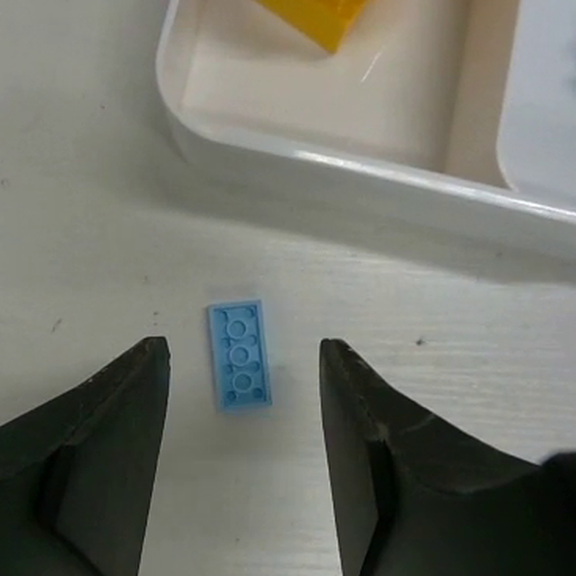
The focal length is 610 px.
How much is the width of the blue brick at pixel (235, 326) in mm? Roughly is fine. Say it as you would aloud.
Answer: sixteen millimetres
Estimate how far the blue brick at pixel (235, 326) lies from the white tray at pixel (451, 118) in the physical scene. (Unit: mm) Roughly is fine. Say it as you would aloud.
Answer: ninety-four millimetres
Determine the length of the blue brick at pixel (235, 326). (Unit: mm) Roughly is fine. Say it as you would aloud.
Answer: thirty-one millimetres
Tell me how far into the scene the blue brick at pixel (235, 326) sits, measured from the camera. (Unit: mm) Roughly is fine. Say it as you would aloud.
Answer: one hundred eighty-three millimetres
